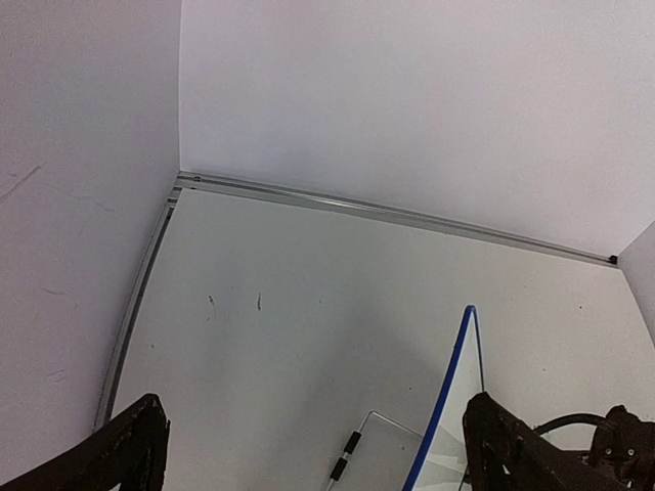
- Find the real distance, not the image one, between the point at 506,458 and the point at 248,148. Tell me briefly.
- I get 557 mm.
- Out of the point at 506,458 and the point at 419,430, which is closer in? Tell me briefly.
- It's the point at 506,458.
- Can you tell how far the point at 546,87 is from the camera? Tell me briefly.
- Its depth is about 445 mm.
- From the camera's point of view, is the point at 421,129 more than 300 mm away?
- yep
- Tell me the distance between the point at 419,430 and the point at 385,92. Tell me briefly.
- 467 mm
